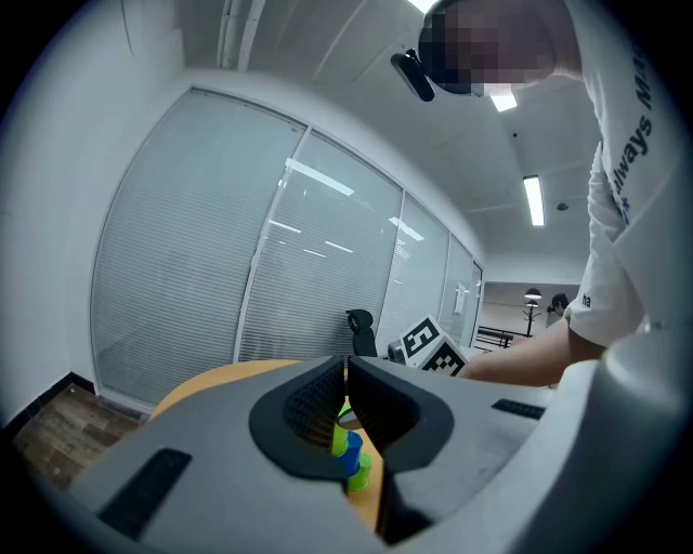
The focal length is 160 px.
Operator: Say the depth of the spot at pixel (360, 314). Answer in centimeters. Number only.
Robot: 118.4
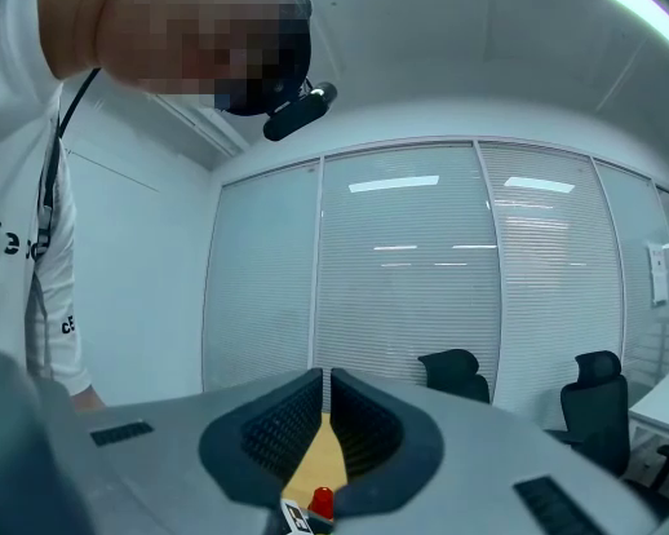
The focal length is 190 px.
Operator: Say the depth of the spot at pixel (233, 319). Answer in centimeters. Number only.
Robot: 139.6
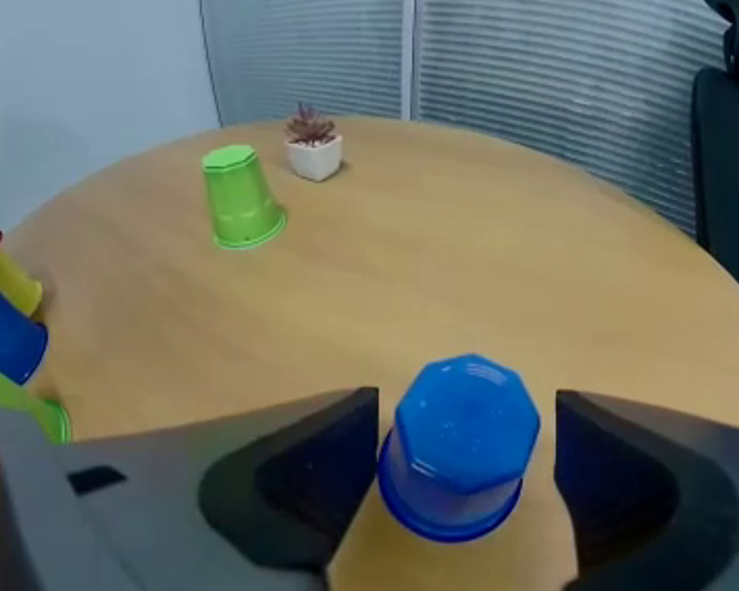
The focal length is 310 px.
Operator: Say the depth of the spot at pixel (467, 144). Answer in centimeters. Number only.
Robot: 45.5
